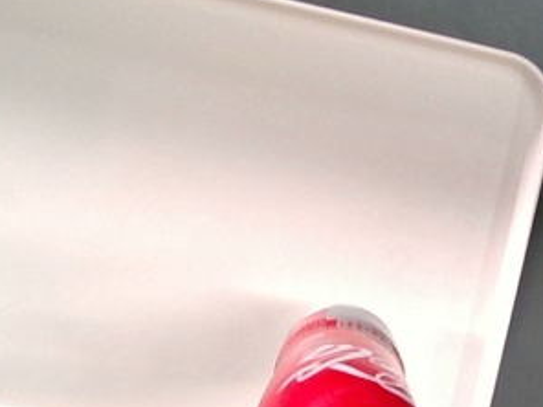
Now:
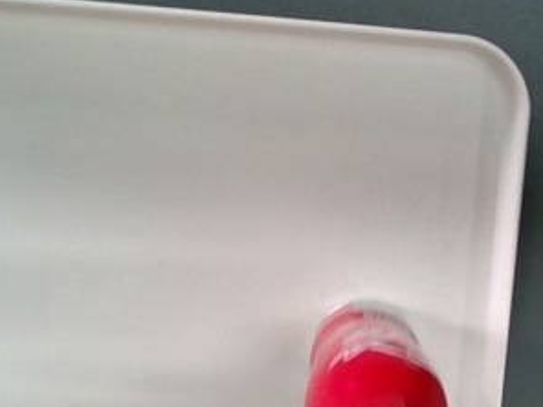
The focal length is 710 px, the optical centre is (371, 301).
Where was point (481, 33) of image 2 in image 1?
[523, 53]
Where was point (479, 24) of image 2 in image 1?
[522, 45]
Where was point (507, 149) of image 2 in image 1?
[531, 152]
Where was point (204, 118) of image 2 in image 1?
[283, 91]
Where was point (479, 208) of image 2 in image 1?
[502, 198]
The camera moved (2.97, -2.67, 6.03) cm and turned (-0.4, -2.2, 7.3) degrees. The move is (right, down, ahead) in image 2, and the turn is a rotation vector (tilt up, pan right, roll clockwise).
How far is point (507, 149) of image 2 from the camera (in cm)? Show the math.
In image 1: (531, 152)
Lens distortion: small
With the camera's turn undone = (531, 152) rotated by (0.4, 2.2, -7.3) degrees = (539, 124)
Shift in x = 539 - 507 = 32 px
Pixels from centre = 539 - 371 = 168 px
Depth = (focal length · move right - pixels from centre · move ahead) / shift = (710 · 2.97 - 168 · 6.03) / 32 = (2108.7 - 1013.04) / 32 = 1095.66 / 32 = 34.2 cm
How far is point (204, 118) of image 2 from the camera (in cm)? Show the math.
In image 1: (283, 91)
Lens distortion: small
With the camera's turn undone = (283, 91) rotated by (0.4, 2.2, -7.3) degrees = (284, 98)
Shift in x = 284 - 204 = 80 px
Pixels from centre = 284 - 371 = -87 px
Depth = (focal length · move right - pixels from centre · move ahead) / shift = (710 · 2.97 - (-87) · 6.03) / 80 = (2108.7 - (-524.61)) / 80 = 2633.31 / 80 = 32.9 cm
